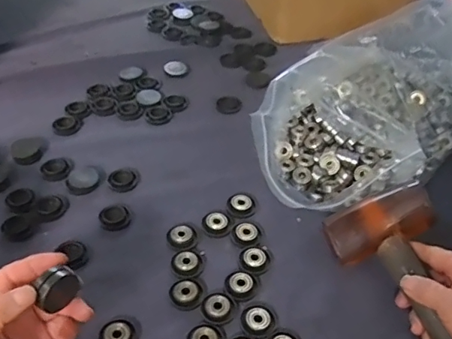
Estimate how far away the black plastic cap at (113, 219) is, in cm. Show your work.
Edge pixels: (98, 217), (131, 217)
Real size ~ 3.5 cm
Apparent size = 131 - 98 = 33 px
Focal length ~ 490 px
Depth = focal length * real size / apparent size = 490 * 3.5 / 33 = 52.0 cm
